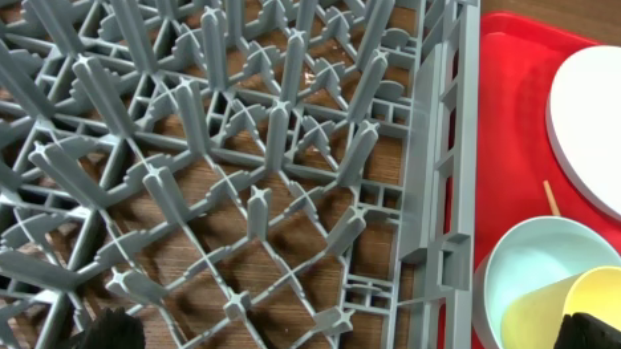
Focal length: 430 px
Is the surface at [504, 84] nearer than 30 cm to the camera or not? No.
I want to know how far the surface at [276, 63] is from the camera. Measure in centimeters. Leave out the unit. 33.7
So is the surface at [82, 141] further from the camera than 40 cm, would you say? No.
